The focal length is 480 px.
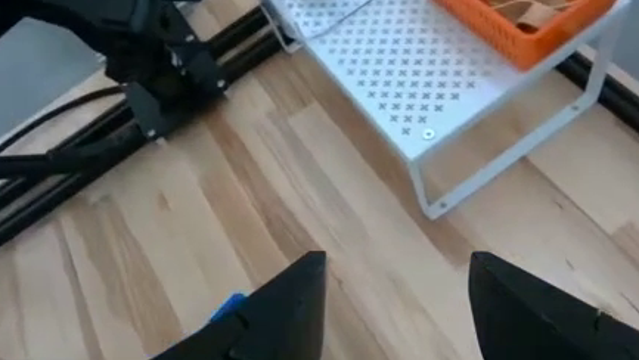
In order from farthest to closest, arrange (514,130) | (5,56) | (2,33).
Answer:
1. (5,56)
2. (2,33)
3. (514,130)

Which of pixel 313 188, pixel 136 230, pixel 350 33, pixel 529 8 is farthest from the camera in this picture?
pixel 136 230

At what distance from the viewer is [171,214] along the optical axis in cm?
58.5

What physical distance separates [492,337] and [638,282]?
0.398 metres

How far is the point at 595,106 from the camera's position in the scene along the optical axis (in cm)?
47.9

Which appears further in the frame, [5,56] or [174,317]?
[5,56]

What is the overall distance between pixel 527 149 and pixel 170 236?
0.410 metres

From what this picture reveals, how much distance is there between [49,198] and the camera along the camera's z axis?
639 mm

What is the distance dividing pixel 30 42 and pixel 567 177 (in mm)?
2530

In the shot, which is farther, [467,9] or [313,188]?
[313,188]

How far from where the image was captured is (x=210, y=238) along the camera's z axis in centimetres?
55.3

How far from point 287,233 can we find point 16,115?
2027 mm

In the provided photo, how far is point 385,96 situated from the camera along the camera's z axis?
0.396 metres

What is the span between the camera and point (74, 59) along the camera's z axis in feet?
7.079

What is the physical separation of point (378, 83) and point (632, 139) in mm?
267

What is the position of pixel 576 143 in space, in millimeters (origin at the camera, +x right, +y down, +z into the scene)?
(261, -37, 468)

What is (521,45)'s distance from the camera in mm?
323

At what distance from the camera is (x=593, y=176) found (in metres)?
0.448

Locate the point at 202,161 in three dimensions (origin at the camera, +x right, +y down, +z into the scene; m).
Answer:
(-0.143, -0.023, 0.607)

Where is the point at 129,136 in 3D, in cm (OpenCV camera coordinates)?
(-24.3, -5.6, 63.6)

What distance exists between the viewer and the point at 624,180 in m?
0.437

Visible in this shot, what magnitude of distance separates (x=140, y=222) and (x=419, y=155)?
378mm

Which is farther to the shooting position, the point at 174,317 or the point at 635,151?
the point at 174,317
